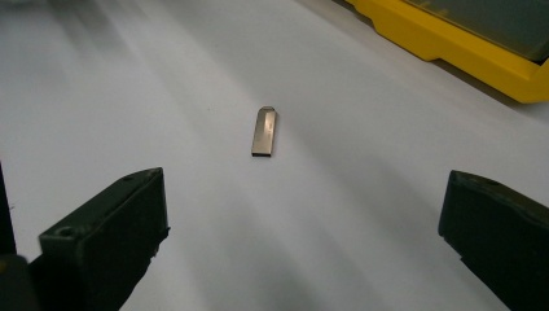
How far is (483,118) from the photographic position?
0.182 metres

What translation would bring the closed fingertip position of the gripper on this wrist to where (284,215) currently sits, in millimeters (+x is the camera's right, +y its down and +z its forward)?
(-3, 26, 40)

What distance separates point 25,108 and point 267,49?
0.193 metres

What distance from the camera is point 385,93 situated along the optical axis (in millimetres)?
199

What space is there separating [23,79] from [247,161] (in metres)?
0.211

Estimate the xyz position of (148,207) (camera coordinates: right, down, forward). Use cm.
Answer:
(-3.4, 1.4, 7.6)

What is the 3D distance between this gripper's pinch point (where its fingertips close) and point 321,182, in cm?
5.4

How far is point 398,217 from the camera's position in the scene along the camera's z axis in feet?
0.488

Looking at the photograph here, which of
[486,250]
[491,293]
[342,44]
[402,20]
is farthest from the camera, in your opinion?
[342,44]

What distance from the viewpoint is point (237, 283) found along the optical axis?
135 mm

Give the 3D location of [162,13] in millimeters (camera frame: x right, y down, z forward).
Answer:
(-111, -142, 280)

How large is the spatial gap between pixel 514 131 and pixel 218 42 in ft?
0.750

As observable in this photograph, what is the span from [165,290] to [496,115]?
22.3 cm

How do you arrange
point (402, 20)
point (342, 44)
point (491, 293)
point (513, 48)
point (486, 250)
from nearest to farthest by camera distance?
point (486, 250)
point (491, 293)
point (513, 48)
point (402, 20)
point (342, 44)

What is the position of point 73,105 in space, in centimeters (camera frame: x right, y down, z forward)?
(-15.2, -3.8, 21.1)

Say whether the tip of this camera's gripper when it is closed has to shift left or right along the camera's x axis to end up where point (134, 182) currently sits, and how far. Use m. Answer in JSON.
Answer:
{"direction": "left", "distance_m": 0.047}

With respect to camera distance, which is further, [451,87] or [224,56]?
[224,56]

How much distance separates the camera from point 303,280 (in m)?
0.134

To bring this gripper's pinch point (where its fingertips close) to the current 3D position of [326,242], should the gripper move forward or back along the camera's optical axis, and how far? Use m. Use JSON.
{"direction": "forward", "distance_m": 0.031}

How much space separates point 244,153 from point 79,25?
0.236 meters

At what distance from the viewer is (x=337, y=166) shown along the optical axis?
0.168 meters

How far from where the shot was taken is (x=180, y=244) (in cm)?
14.7

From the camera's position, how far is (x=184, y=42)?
250 millimetres

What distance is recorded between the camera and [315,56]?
0.227m

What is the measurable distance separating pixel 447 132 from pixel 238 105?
0.455 feet

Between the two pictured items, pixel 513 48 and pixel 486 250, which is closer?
pixel 486 250
